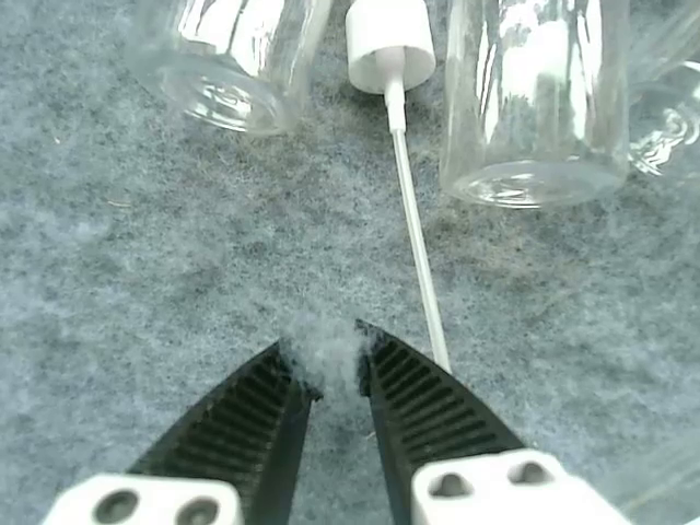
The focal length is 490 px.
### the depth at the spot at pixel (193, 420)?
9.2cm

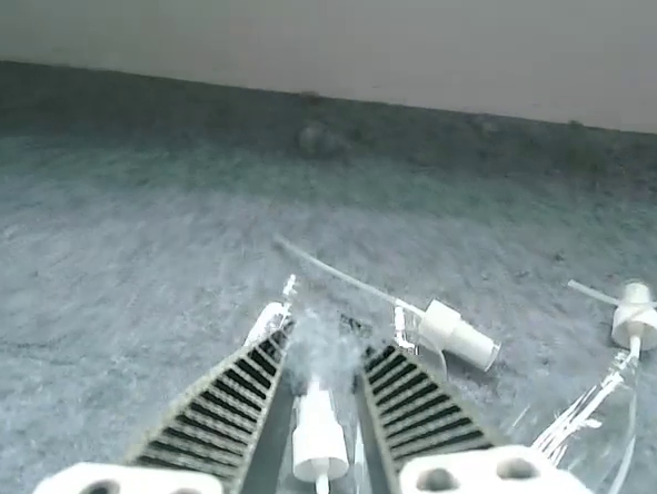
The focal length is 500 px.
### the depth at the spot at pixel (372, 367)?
11.3cm

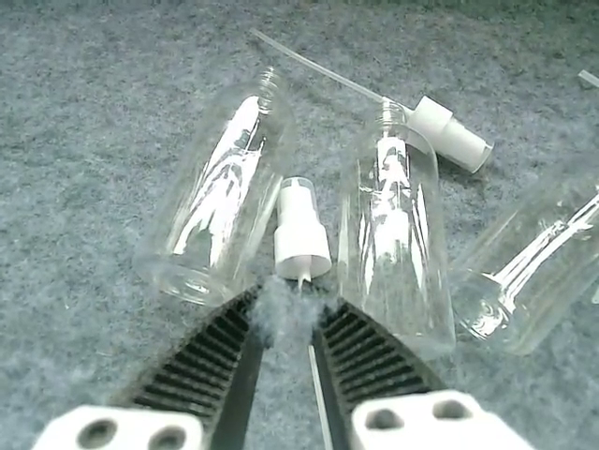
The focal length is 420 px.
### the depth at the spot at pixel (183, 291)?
16.4cm

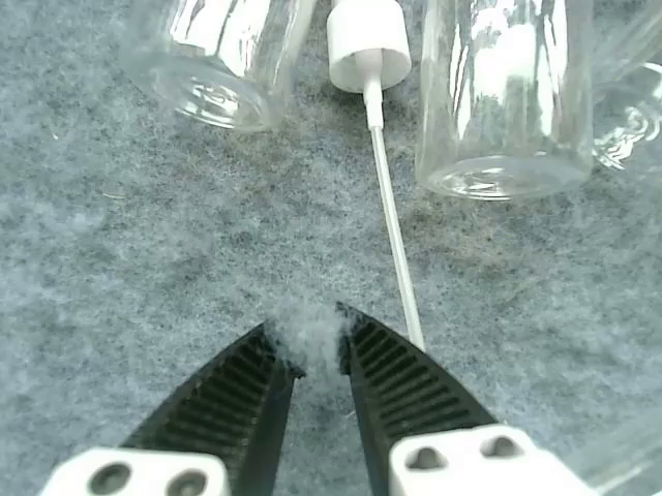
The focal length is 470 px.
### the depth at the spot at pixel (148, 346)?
13.7cm

